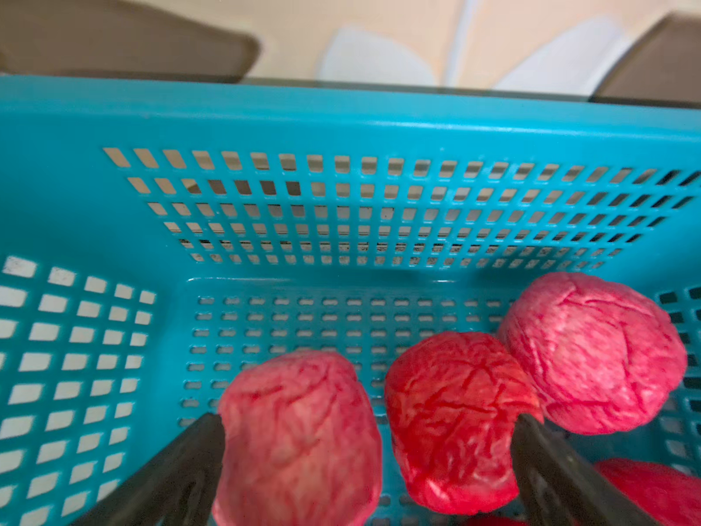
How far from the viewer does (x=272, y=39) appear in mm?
119

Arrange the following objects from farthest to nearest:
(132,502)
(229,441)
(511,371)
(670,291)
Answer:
(670,291), (511,371), (229,441), (132,502)

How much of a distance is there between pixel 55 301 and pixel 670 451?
309 mm

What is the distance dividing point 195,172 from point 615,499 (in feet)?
0.51

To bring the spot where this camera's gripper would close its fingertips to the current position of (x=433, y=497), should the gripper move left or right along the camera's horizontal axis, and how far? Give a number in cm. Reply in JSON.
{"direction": "right", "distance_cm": 2.5}

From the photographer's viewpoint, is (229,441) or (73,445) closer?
(229,441)

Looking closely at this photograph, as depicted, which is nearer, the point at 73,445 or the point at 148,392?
the point at 73,445

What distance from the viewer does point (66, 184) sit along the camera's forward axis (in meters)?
0.12

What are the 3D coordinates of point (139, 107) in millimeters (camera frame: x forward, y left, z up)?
(100, 68, 48)

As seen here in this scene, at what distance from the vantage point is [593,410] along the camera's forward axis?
0.389 ft

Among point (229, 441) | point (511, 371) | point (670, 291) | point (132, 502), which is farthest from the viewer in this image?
point (670, 291)

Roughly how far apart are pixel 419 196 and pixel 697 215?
13.8 cm

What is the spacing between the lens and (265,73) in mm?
130

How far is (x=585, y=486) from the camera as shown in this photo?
0.06 metres

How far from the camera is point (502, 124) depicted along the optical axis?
0.10 metres

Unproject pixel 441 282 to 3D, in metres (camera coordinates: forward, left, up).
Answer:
(0.190, -0.061, -0.012)

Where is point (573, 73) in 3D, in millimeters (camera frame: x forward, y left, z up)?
(123, -99, 78)

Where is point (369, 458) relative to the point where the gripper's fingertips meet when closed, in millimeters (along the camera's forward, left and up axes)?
(7, -1, -13)

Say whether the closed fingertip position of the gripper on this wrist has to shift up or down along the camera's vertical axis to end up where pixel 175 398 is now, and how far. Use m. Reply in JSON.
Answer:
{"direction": "down", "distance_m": 0.021}

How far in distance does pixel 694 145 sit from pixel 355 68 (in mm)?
136

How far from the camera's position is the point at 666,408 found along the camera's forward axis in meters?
0.15

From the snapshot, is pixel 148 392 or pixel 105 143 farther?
pixel 148 392

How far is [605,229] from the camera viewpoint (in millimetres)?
148

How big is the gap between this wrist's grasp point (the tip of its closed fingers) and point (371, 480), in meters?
0.02

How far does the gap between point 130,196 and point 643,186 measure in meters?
0.23

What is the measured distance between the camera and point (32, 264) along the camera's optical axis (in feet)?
0.39

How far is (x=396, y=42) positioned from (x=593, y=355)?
14.5 cm
